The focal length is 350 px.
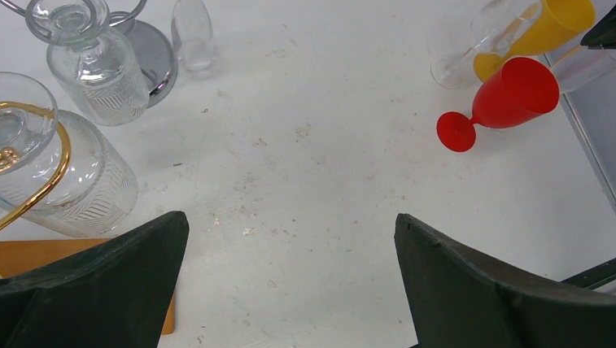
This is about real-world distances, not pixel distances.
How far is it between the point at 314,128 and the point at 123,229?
1.025 ft

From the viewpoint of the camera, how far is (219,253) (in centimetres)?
48.1

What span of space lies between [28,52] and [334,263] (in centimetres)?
53.9

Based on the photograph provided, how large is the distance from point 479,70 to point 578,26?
0.16 meters

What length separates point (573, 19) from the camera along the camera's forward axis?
53.1 cm

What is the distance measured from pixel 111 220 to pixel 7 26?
464mm

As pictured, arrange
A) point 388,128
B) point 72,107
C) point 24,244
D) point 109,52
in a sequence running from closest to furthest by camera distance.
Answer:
point 109,52
point 24,244
point 72,107
point 388,128

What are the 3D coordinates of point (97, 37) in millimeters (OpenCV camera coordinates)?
(-168, -108, 276)

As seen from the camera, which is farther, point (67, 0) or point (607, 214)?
point (607, 214)

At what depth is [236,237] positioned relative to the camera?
492 millimetres

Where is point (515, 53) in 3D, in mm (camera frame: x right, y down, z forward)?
(340, -198, 580)

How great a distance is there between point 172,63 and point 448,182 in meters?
0.48

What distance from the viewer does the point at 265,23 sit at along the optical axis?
595mm

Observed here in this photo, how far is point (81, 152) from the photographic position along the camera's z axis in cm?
19.1

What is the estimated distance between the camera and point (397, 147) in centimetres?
58.3

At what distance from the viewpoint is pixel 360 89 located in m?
0.60

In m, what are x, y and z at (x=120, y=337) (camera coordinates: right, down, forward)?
(-0.052, 0.045, 0.095)

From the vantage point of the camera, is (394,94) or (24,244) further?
(394,94)

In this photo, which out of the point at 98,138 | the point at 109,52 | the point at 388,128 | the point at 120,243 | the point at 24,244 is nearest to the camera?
the point at 120,243

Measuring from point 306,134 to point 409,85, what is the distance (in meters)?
0.21

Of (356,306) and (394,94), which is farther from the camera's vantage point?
(394,94)

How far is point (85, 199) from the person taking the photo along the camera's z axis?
7.99 inches

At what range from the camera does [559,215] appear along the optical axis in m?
0.61
